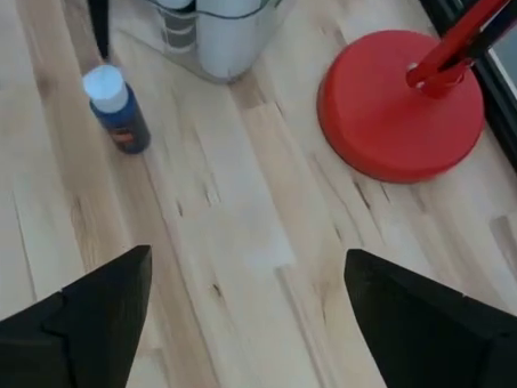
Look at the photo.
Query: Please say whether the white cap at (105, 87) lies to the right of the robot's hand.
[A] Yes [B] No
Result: [B] No
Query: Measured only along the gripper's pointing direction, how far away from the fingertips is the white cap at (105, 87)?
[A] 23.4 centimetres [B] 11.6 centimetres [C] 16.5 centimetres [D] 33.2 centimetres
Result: [C] 16.5 centimetres
